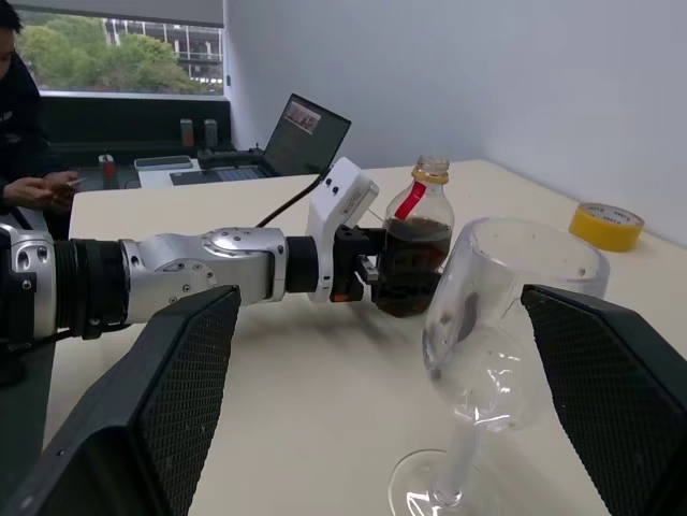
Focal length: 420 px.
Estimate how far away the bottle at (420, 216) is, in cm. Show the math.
True span ≈ 15.0 cm
Endpoints: (401, 317), (432, 158)
Span in pixels = √((432 - 401)² + (317 - 158)²) = 162 px
Depth = focal length · true span / span in pixels = 420 · 15.0 / 162 = 38.9 cm
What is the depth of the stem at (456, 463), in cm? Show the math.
True span ≈ 1.7 cm
Endpoints: (443, 459), (470, 469)
Span in pixels = √((470 - 443)² + (469 - 459)²) = 29 px
Depth = focal length · true span / span in pixels = 420 · 1.7 / 29 = 24.6 cm
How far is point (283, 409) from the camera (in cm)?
30.4
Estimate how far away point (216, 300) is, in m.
0.089
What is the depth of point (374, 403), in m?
0.316
